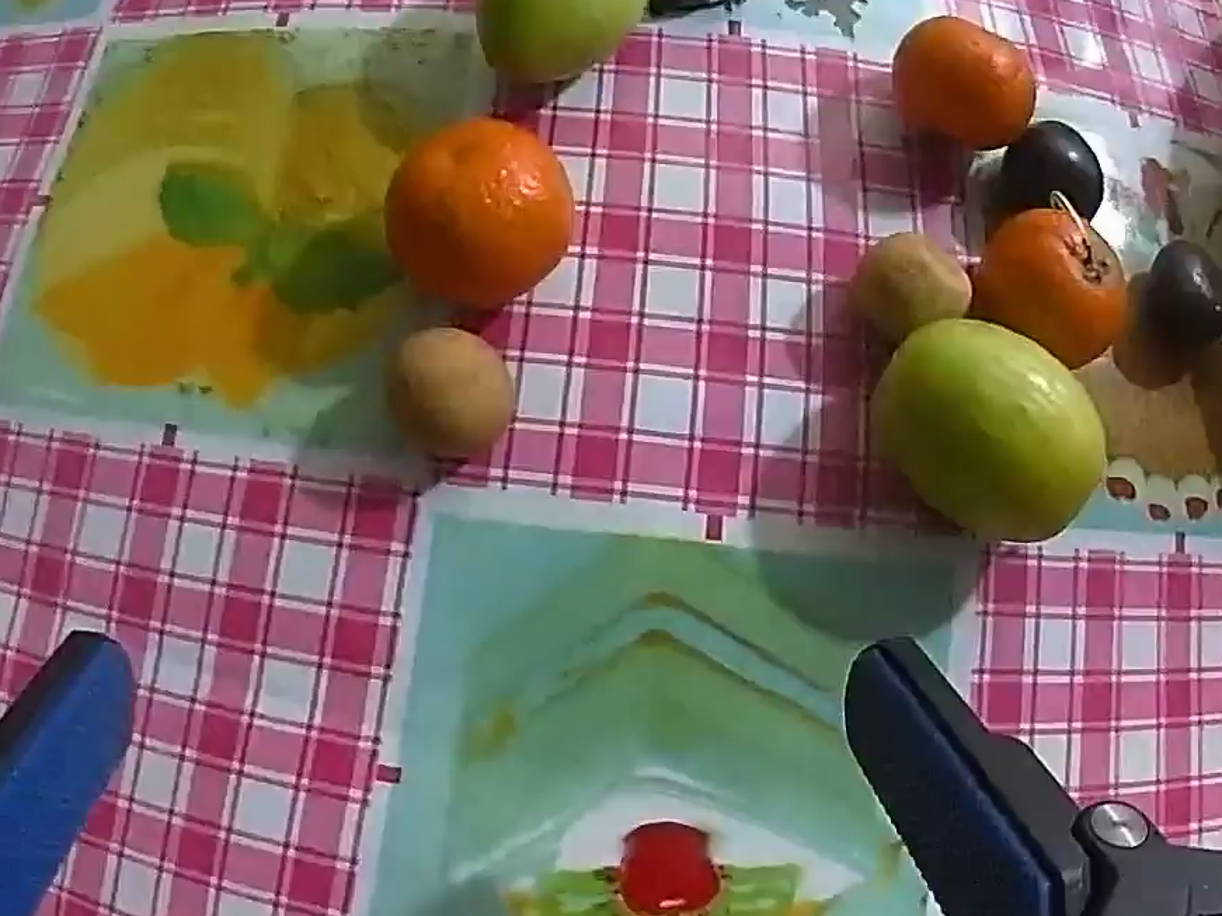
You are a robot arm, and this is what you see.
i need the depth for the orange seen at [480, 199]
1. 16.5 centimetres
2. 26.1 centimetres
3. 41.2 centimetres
1
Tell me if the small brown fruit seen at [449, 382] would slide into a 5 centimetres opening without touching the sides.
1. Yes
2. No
1
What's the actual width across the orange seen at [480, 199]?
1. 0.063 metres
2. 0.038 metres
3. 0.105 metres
2
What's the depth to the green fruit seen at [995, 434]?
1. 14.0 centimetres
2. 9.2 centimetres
1
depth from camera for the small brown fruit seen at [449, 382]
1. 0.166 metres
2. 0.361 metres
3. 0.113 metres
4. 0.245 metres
1
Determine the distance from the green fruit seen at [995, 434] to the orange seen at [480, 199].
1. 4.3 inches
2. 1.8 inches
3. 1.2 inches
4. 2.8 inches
1
